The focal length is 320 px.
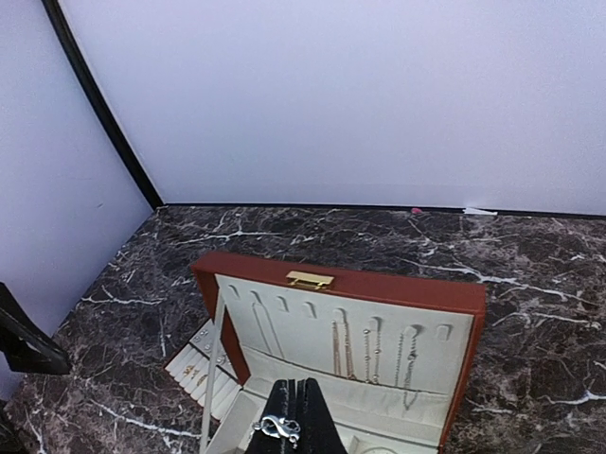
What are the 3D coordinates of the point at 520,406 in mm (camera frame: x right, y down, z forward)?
(257, 203, 268)

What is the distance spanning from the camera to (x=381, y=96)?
0.482 m

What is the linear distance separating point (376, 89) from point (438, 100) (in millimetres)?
102

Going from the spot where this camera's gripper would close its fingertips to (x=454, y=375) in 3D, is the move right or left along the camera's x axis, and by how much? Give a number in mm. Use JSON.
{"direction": "right", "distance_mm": 123}

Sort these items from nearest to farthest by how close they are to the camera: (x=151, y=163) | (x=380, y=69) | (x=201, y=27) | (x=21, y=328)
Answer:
(x=21, y=328)
(x=380, y=69)
(x=201, y=27)
(x=151, y=163)

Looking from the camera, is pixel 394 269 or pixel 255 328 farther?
pixel 394 269

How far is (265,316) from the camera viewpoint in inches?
11.09

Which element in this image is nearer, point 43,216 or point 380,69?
point 380,69

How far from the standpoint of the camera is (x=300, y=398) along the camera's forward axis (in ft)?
0.275

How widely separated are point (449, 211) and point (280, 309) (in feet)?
1.378

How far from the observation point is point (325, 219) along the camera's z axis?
2.040ft

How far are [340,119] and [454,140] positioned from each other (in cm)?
20.0

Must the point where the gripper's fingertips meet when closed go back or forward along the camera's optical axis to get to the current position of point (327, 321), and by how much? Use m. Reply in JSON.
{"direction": "forward", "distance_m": 0.154}

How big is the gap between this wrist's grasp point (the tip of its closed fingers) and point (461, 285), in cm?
13.8

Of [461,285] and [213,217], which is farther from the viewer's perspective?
[213,217]

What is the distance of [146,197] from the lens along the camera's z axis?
0.902 meters

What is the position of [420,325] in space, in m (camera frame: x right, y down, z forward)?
(0.088, 0.068, 0.207)

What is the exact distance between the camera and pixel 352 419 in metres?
0.277

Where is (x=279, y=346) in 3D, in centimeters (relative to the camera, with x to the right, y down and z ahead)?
(-1.4, 11.4, 29.8)

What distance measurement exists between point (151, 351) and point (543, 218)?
716 millimetres

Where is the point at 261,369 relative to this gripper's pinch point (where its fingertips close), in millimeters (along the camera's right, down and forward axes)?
(-36, 103, 238)

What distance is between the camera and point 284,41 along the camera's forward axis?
474 millimetres

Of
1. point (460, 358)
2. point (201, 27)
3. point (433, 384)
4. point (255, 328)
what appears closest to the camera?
point (460, 358)

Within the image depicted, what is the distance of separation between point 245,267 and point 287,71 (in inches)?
15.62

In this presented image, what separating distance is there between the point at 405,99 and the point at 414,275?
275 mm

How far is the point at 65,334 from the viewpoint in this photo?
0.580 metres

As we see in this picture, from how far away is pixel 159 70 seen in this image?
60.2 cm
